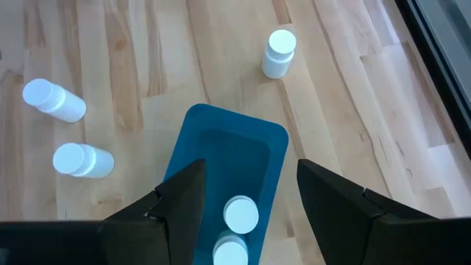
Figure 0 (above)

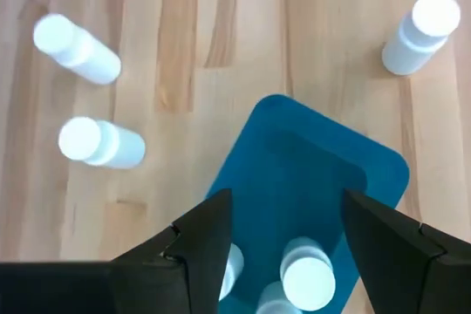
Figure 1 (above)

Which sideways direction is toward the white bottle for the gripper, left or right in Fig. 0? Left
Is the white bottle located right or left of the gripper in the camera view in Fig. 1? Left
